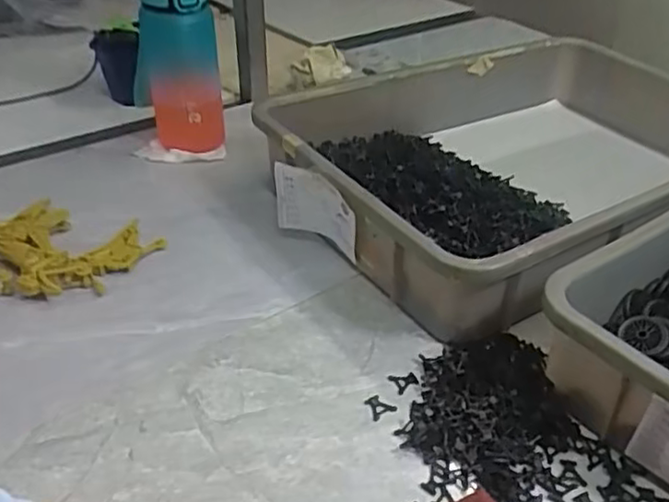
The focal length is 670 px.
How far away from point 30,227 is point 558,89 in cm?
71.0

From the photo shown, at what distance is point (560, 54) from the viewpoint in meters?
0.923

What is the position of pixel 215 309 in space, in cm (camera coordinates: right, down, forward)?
(-10.7, 5.4, 61.6)

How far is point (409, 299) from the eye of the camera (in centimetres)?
59.8

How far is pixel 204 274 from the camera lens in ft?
2.172

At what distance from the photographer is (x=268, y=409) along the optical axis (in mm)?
511

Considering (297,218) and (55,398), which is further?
(297,218)

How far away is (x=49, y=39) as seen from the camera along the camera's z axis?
4.371ft

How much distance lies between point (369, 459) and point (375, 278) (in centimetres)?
20.5

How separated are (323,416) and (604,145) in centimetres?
60.5

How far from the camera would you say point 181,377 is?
541 mm

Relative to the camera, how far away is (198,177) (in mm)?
838

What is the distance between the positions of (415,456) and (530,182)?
42.4 cm

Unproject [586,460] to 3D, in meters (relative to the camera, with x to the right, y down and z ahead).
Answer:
(0.183, 0.152, 0.464)

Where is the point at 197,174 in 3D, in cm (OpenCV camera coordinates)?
(-16.5, -9.2, 84.2)

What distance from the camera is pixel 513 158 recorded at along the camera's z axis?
32.76 inches

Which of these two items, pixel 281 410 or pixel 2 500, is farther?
pixel 281 410

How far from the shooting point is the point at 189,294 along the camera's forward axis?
0.636 meters

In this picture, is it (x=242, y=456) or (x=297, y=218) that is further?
(x=297, y=218)

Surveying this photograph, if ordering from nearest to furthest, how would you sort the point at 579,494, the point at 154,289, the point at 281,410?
the point at 579,494, the point at 281,410, the point at 154,289

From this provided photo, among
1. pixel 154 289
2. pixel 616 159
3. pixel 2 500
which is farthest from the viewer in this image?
pixel 616 159

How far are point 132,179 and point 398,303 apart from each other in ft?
1.307

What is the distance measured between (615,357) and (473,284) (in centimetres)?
12.6
